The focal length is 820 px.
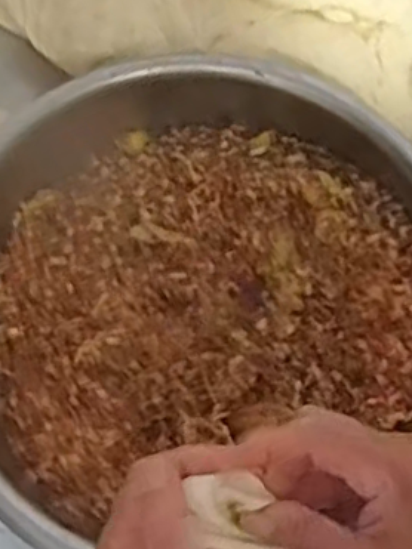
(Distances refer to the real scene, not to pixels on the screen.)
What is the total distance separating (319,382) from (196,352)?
0.092 meters

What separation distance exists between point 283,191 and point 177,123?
124 millimetres

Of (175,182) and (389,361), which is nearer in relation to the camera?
(389,361)

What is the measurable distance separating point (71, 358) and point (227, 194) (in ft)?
0.599

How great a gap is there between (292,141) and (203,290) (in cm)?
14.7

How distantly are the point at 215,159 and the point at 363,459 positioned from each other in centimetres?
34.8

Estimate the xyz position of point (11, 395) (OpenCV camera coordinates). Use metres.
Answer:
(-0.147, 0.091, 0.618)

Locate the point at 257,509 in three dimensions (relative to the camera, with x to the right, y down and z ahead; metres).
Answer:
(0.024, 0.111, 0.391)

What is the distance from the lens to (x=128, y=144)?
68.5cm

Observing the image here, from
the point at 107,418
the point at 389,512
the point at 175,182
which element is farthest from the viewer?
the point at 175,182

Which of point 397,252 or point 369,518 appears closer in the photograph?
point 369,518

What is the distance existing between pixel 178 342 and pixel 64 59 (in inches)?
11.08

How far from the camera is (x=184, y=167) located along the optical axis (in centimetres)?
67.1

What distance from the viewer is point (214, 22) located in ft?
2.336

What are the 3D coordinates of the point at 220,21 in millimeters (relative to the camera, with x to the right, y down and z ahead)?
(12, -224, 724)

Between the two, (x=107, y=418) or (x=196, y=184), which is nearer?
(x=107, y=418)

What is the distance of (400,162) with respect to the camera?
24.55 inches

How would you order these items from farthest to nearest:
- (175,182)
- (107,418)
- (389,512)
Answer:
(175,182) → (107,418) → (389,512)

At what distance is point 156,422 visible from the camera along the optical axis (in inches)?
23.02

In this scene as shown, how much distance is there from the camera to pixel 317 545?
1.249 ft

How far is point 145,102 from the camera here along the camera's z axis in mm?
700

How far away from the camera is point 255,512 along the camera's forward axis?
0.391 metres

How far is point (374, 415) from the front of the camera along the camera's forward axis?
576 millimetres
